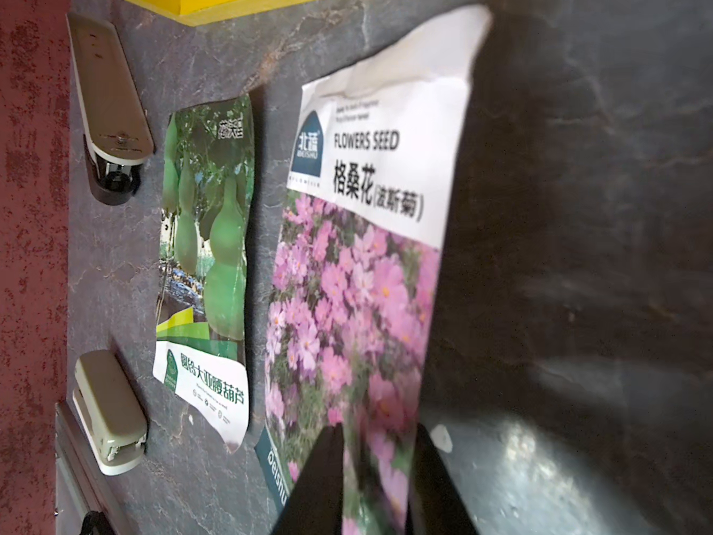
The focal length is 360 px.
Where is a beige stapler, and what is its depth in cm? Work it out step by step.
Location: (108, 408)
Opposite edges: (84, 354), (132, 467)
Span in pixels = √((132 − 84)² + (467 − 354)²) = 123 px
Physical span ≈ 10.5 cm
Depth = focal length × physical span ÷ span in pixels = 360 × 10.5 ÷ 123 = 30.7 cm
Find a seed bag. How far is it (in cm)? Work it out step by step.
Location: (208, 140)
Opposite edges: (200, 411), (207, 104)
Span in pixels = √((207 − 200)² + (411 − 104)²) = 307 px
Physical span ≈ 17.4 cm
Depth = focal length × physical span ÷ span in pixels = 360 × 17.4 ÷ 307 = 20.4 cm
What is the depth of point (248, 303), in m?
0.194
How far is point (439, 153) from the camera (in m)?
0.074
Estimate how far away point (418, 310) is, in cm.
7.4
